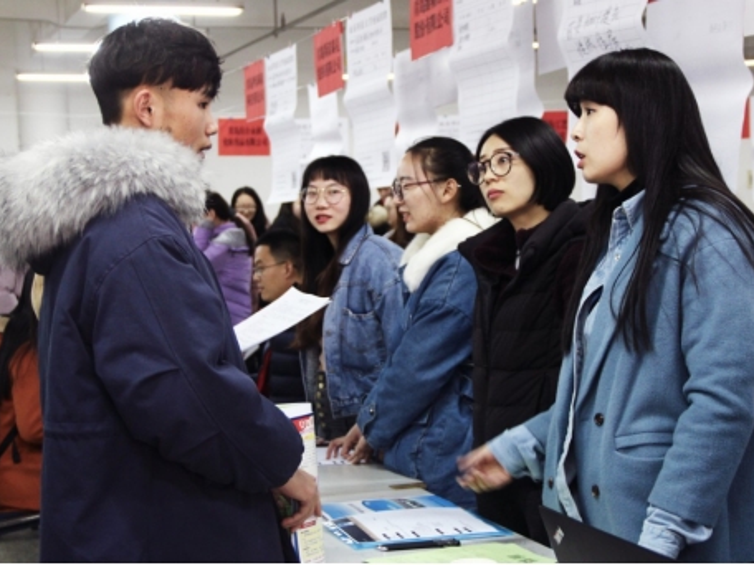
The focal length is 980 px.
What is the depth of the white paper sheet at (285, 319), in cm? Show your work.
Edge pixels: (240, 351), (325, 297)
True size across the line of sight ≈ 21.0 cm
Size in the image = sqrt((325 - 240)^2 + (351 - 297)^2) = 101 px
Depth = focal length * true size / size in the image = 980 * 21.0 / 101 = 203.8 cm
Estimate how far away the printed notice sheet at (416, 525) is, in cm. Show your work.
Edge pixels: (322, 506), (511, 535)
True size across the line of sight ≈ 38.2 cm
Size in the image = sqrt((511 - 322)^2 + (535 - 506)^2) = 191 px
Depth = focal length * true size / size in the image = 980 * 38.2 / 191 = 196.0 cm
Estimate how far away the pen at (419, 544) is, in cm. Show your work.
Edge pixels: (377, 547), (460, 541)
True size across the line of sight ≈ 15.3 cm
Size in the image = sqrt((460 - 377)^2 + (547 - 541)^2) = 83 px
Depth = focal length * true size / size in the image = 980 * 15.3 / 83 = 180.7 cm
